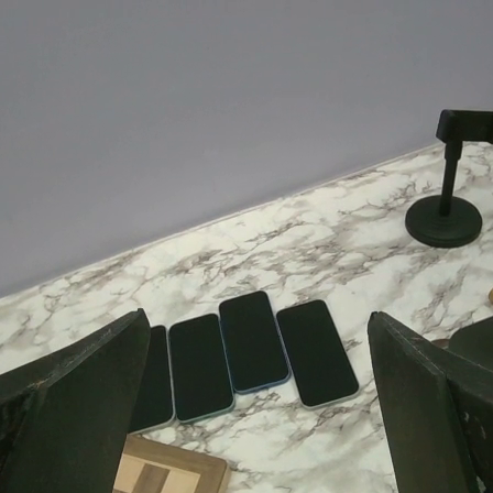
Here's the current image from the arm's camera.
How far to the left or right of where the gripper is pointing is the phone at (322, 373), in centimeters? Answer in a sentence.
For the fingers to line up with the phone at (322, 373), the hand should shift 6 cm to the right.
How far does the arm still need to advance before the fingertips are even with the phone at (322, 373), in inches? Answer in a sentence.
Only counting the approach direction, the phone at (322, 373) is forward of the fingertip plane by 6 in.
